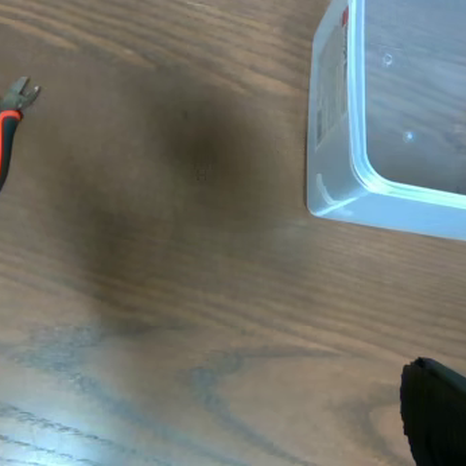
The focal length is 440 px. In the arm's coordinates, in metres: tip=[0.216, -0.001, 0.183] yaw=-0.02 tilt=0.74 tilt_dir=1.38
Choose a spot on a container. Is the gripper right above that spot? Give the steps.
Container: pixel (463, 134)
Going straight down, the gripper lands at: (141, 356)
Gap right in the image: about 0.257 m
Gap up in the image: about 0.179 m
Image right, in the arm's axes = (cos(yaw), sin(yaw)) = (cos(-0.02), sin(-0.02)) = (1.000, -0.020)
Image up, in the arm's axes = (-sin(yaw), cos(yaw)) = (0.020, 1.000)
Move = gap right * image right + gap up * image up = 0.257 * (1.000, -0.020) + 0.179 * (0.020, 1.000) = (0.261, 0.174) m
New position = tip + move = (0.216, -0.001) + (0.261, 0.174) = (0.477, 0.173) m
Length of the move = sqrt(0.261^2 + 0.174^2) = 0.314 m
Lined up (within 0.02 m)? 0.314 >= 0.02, so no
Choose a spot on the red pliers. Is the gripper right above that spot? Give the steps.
Red pliers: pixel (0, 108)
Going straight down, the gripper lands at: (141, 356)
Gap right in the image: about -0.105 m
Gap up in the image: about 0.165 m
Image right, in the arm's axes = (cos(yaw), sin(yaw)) = (cos(-0.02), sin(-0.02)) = (1.000, -0.020)
Image up, in the arm's axes = (-sin(yaw), cos(yaw)) = (0.020, 1.000)
Move = gap right * image right + gap up * image up = -0.105 * (1.000, -0.020) + 0.165 * (0.020, 1.000) = (-0.102, 0.167) m
New position = tip + move = (0.216, -0.001) + (-0.102, 0.167) = (0.114, 0.166) m
Length of the move = sqrt((-0.102)^2 + 0.167^2) = 0.196 m
Lined up (within 0.02 m)? 0.196 >= 0.02, so no
